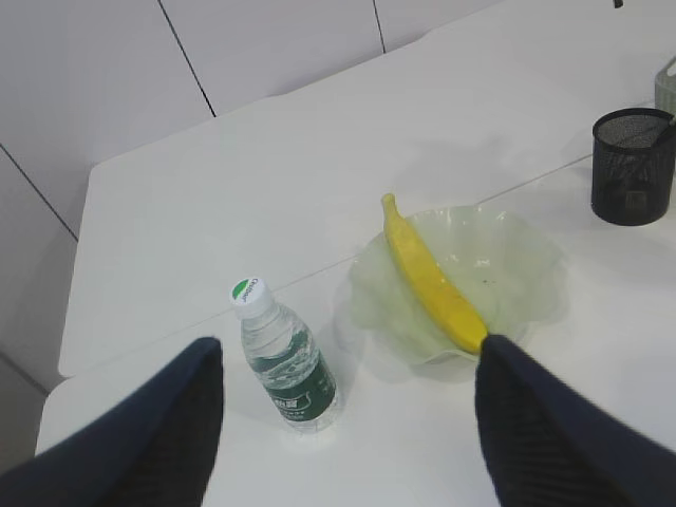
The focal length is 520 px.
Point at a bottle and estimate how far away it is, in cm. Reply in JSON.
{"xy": [282, 354], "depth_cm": 42.6}
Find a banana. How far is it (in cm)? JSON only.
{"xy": [449, 311], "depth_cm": 51.5}
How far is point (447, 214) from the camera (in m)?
0.604
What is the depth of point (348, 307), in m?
0.603
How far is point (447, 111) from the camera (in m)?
0.875
